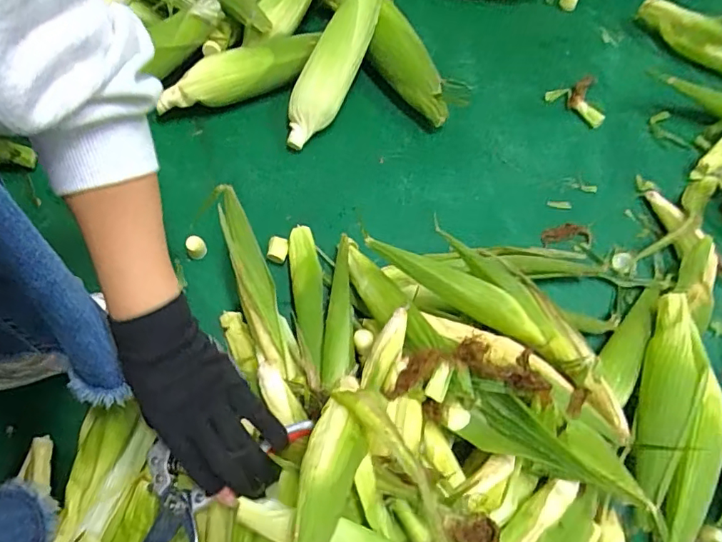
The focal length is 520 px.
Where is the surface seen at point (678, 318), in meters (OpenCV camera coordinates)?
(0.314, 0.049, 0.568)

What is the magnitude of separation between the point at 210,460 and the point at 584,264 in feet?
1.48

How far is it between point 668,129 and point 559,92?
0.484 feet

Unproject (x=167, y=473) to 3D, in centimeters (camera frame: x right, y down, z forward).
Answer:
(-17.4, 18.1, 43.6)

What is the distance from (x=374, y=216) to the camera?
643 mm

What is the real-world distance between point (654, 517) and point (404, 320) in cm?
26.5

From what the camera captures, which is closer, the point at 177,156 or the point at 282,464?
the point at 282,464

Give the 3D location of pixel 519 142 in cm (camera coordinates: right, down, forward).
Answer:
(20.2, -16.7, 72.4)

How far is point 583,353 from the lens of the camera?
1.676ft

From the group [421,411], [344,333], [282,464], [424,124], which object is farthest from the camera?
[424,124]

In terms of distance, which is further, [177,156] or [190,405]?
[177,156]

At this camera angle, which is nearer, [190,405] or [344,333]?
[190,405]

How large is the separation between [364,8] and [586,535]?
0.64 metres

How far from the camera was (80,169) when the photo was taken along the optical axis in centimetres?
31.0

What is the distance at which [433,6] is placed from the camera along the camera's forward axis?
87.5 cm

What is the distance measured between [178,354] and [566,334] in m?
0.36

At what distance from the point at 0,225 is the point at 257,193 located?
40.0cm

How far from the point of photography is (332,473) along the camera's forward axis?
34.2 cm

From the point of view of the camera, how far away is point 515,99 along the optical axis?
29.55 inches

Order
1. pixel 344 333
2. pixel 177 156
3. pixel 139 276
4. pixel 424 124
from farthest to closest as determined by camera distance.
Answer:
pixel 424 124
pixel 177 156
pixel 344 333
pixel 139 276

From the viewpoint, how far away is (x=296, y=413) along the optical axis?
0.46 m

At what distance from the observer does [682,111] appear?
762 mm

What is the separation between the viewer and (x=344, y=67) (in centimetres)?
66.2
